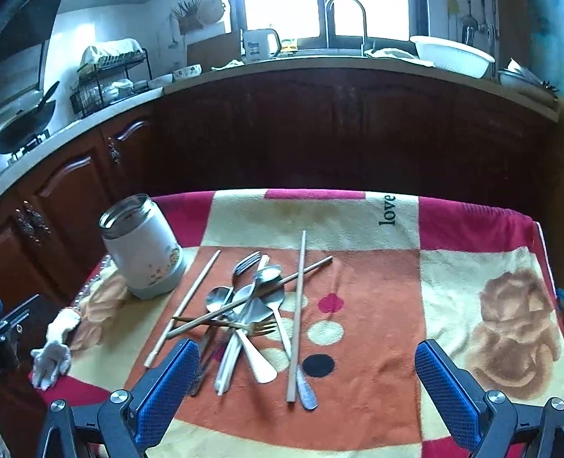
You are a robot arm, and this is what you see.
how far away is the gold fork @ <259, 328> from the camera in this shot about 0.279 meters
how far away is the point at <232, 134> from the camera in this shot about 1.078 meters
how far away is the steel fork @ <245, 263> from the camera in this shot about 0.357 meters
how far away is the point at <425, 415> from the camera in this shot about 0.167 meters
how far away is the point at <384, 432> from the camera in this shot about 0.165 meters
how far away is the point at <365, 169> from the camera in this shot about 1.007 meters
